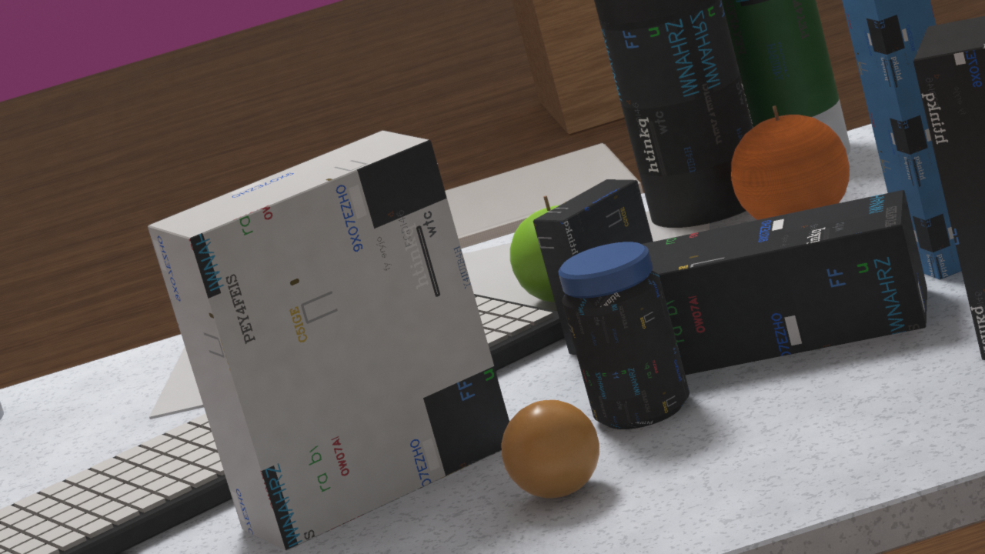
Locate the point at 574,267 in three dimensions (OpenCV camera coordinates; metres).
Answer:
(0.049, -0.006, 1.845)

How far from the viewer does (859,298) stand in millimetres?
1887

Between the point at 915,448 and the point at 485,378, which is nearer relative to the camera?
the point at 915,448

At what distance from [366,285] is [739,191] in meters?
0.402

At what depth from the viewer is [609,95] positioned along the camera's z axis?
200.25 inches

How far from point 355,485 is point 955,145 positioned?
406 millimetres

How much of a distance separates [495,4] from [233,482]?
4.417 m

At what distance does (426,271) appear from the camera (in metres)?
1.836

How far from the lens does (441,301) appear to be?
6.050 ft

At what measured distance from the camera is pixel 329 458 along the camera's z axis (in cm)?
182.1

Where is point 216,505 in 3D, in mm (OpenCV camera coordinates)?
(-171, 142, 1912)

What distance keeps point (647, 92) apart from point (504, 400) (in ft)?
1.034

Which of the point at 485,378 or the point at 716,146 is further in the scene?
the point at 716,146

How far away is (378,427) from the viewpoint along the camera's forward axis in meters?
1.834

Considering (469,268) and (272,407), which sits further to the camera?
(469,268)

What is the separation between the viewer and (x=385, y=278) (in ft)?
5.982

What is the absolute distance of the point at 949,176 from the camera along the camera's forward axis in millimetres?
1775
